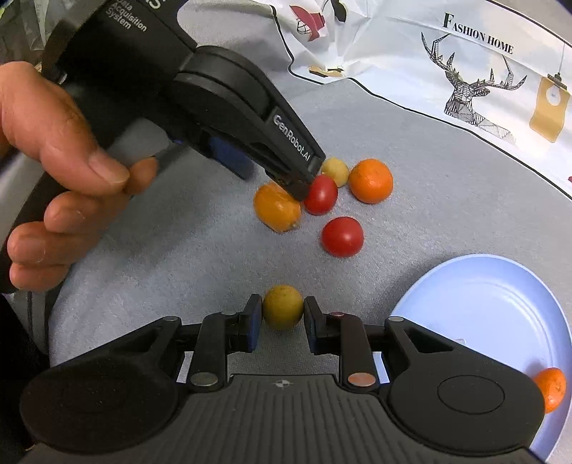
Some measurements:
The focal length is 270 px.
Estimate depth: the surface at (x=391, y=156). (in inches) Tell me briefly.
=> Measured from the camera, the surface at (x=391, y=156) is 10.2 in away.
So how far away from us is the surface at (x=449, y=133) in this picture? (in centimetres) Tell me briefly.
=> The surface at (x=449, y=133) has a depth from the camera of 27.7 cm.
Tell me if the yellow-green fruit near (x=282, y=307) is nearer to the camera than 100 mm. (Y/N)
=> N
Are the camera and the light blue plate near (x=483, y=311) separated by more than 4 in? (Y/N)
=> Y
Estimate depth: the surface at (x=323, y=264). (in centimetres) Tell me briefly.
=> Along the camera's viewing axis, the surface at (x=323, y=264) is 20.4 cm out.
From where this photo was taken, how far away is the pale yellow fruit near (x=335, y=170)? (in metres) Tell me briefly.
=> The distance from the camera to the pale yellow fruit near (x=335, y=170) is 0.229 m.
